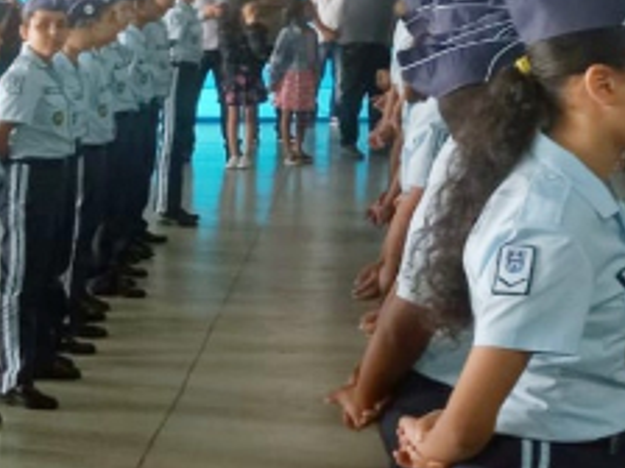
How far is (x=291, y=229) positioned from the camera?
1043 cm

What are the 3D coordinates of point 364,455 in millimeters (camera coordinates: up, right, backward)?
(-783, 182, -5584)

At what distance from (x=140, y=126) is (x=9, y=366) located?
3047 millimetres

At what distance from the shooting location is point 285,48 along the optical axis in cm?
1406

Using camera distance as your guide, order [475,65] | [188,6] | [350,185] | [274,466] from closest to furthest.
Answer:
[475,65] → [274,466] → [188,6] → [350,185]

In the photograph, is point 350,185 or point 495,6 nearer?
point 495,6

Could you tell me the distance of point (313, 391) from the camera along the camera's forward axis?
21.2ft

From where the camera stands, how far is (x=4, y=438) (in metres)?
5.53

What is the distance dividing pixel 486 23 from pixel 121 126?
18.1ft

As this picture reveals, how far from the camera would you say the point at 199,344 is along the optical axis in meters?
7.23

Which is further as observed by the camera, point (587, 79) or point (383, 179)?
point (383, 179)

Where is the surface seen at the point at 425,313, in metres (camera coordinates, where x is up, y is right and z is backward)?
(-0.12, 0.17, -2.47)

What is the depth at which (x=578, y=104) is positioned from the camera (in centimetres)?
228

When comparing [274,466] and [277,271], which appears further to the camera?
[277,271]

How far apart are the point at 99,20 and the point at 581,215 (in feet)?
16.8

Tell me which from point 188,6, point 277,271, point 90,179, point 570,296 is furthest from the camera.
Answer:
point 188,6

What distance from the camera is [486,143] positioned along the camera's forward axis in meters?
2.27

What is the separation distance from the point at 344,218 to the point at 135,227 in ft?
7.22

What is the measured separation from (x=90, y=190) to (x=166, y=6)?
2.76 meters

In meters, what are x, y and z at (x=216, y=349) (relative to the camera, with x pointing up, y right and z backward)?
(-0.53, -0.43, -7.14)

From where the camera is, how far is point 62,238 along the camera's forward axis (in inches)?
261

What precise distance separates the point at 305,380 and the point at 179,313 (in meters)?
1.43

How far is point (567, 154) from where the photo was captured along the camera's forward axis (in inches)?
88.4
